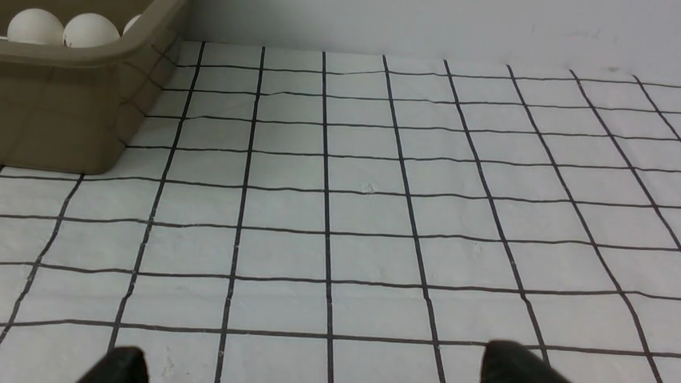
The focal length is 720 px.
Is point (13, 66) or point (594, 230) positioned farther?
point (594, 230)

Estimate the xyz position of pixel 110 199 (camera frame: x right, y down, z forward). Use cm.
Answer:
(-12.8, 0.4, 39.7)

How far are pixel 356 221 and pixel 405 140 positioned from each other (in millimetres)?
100

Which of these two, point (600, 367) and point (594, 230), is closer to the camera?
point (600, 367)

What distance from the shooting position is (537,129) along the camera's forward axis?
504mm

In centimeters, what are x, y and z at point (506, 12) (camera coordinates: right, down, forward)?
(12.5, -13.5, 56.2)

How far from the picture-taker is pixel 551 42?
0.575 m

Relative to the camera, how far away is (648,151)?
49.0 centimetres

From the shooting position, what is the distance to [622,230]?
414mm

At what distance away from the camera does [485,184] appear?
0.442 metres

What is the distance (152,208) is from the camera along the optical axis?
0.393 m

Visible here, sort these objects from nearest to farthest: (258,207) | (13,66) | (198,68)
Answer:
(13,66)
(258,207)
(198,68)

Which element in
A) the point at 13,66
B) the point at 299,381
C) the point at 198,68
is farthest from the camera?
the point at 198,68

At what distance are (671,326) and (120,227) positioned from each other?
277 millimetres

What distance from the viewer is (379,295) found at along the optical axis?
351 mm

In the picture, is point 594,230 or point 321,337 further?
point 594,230

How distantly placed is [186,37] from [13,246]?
27.6 centimetres

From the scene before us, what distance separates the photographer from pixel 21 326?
31.4 cm

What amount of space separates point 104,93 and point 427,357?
213 millimetres

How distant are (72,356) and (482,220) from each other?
8.96 inches

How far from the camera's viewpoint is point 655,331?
0.350 m

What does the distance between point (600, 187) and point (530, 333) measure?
146 mm

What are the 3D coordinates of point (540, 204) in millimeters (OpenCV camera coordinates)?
(115, 8, 428)
